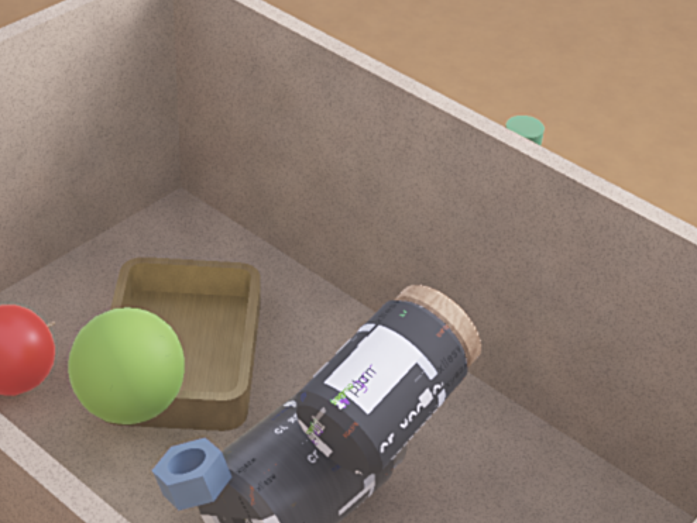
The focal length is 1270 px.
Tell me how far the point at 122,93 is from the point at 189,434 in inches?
11.20

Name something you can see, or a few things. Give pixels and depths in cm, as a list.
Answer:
- nut (192, 474): 76.2 cm
- tray (205, 331): 99.4 cm
- jar (388, 379): 76.3 cm

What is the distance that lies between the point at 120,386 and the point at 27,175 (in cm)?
23.0

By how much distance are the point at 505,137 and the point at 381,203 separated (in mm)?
143

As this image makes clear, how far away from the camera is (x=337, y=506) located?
0.81 meters

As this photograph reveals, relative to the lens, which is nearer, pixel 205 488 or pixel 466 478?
pixel 205 488

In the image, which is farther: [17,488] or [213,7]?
[213,7]

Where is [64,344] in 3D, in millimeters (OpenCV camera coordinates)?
(-218, 64, 980)

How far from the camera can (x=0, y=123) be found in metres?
0.93

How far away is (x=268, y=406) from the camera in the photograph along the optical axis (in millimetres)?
943

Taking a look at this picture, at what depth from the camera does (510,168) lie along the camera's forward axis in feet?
2.78

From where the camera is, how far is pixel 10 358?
2.939ft

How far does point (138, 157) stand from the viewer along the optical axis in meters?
1.07

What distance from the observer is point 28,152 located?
3.182 ft

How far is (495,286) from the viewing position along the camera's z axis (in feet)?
2.99

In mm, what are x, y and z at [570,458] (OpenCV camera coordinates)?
(161, 143, 920)

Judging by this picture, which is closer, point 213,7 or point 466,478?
point 466,478
